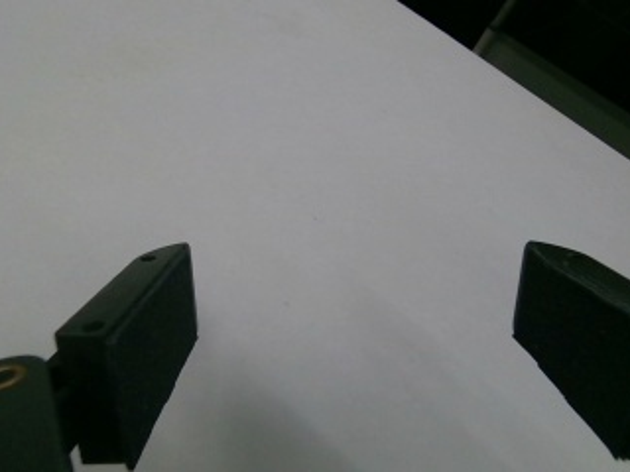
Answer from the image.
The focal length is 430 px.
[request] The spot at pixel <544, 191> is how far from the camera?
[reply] 27.7 centimetres
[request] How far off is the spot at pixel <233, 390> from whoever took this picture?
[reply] 13.0 centimetres
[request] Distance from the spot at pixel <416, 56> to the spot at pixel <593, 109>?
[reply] 152.5 centimetres
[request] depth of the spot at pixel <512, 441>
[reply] 15.1 centimetres
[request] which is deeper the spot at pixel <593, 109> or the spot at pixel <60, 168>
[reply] The spot at pixel <593, 109>
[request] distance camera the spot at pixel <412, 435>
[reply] 14.0 centimetres
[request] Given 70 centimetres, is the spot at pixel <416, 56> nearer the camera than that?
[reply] Yes
